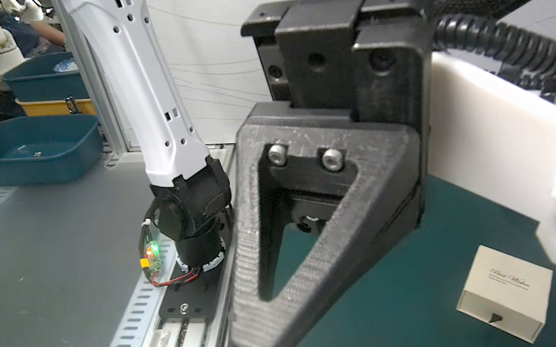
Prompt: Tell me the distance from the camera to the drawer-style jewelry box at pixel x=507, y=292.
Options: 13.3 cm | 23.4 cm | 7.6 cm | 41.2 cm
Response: 41.2 cm

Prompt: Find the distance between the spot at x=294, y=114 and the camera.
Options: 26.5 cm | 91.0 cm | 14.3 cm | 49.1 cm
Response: 14.3 cm

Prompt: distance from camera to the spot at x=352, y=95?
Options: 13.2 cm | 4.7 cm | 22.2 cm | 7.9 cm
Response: 13.2 cm

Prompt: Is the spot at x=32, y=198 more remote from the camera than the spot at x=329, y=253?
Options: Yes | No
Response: Yes

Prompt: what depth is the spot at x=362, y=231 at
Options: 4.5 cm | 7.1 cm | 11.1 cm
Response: 11.1 cm

